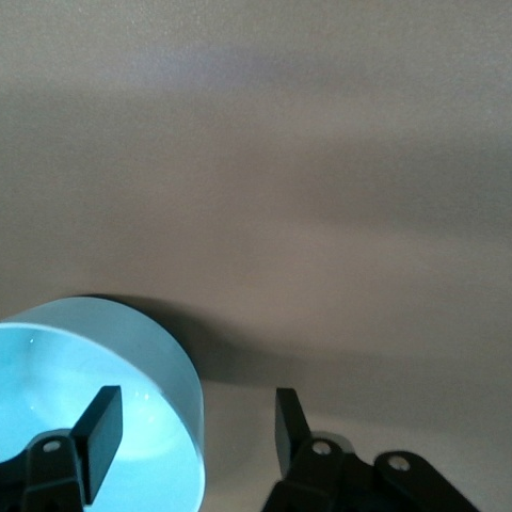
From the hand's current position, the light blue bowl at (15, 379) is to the left.
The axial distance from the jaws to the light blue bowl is 40 mm.
